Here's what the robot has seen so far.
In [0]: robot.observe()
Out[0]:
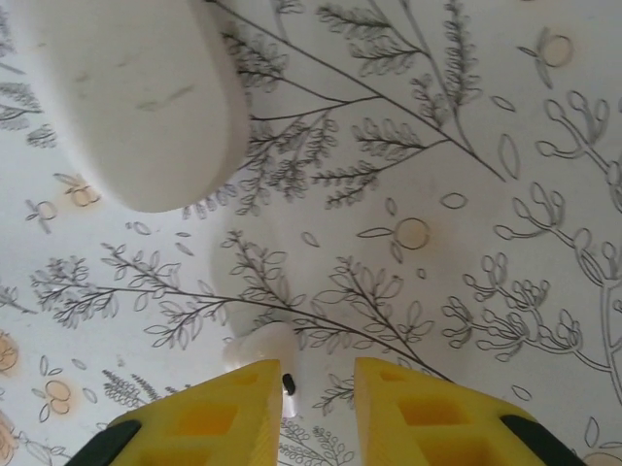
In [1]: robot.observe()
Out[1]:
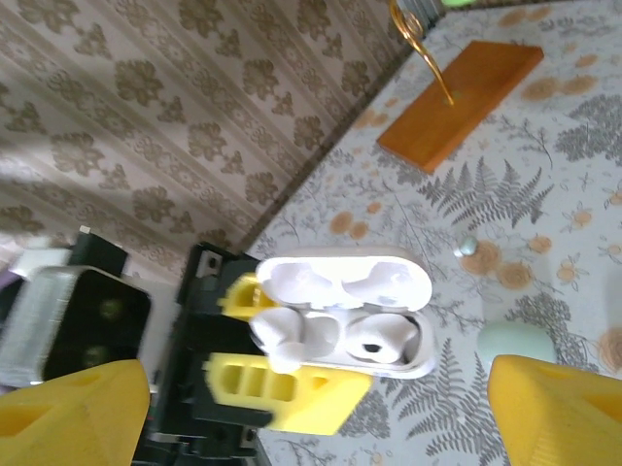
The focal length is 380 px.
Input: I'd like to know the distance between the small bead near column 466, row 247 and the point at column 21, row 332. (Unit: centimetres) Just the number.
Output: 38.1
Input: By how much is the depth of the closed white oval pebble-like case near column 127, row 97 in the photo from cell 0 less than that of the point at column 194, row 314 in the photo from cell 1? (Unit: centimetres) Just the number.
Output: 10.0
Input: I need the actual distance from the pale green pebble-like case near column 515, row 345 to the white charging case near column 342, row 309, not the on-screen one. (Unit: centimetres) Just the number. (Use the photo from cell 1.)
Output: 24.5
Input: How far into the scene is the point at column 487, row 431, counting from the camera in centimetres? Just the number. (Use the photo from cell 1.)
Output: 31.3
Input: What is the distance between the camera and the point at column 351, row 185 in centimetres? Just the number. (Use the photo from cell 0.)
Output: 10.2
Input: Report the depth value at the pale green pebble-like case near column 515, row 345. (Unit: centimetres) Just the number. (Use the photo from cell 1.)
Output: 30.9
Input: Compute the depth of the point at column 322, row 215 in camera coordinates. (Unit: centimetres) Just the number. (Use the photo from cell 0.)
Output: 10.5
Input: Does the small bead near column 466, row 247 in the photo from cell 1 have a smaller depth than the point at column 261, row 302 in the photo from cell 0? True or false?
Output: False.
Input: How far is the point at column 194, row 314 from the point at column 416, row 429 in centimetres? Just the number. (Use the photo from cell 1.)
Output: 27.0
